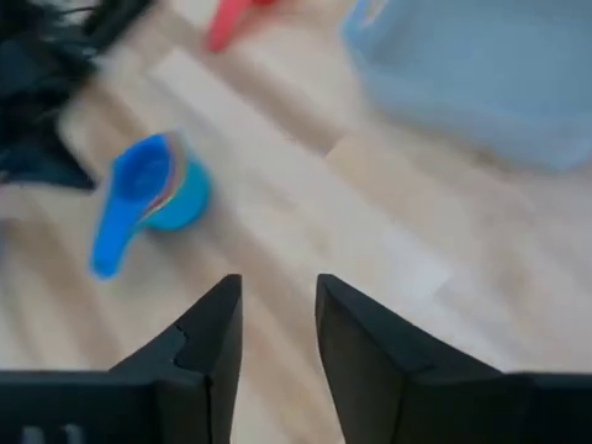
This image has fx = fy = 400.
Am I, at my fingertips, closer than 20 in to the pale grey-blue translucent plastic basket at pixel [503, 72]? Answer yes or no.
yes
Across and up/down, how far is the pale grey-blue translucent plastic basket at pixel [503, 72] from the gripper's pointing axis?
20.8 cm to the right and 5.9 cm up
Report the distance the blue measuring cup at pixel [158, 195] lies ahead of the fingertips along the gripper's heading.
24.5 cm
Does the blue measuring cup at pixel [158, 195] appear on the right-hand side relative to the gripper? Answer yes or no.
no
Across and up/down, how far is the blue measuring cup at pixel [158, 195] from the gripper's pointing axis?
8.4 cm to the left and 4.4 cm down
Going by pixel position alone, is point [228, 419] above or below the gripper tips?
below
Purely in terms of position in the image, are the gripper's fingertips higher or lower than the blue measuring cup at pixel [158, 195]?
lower
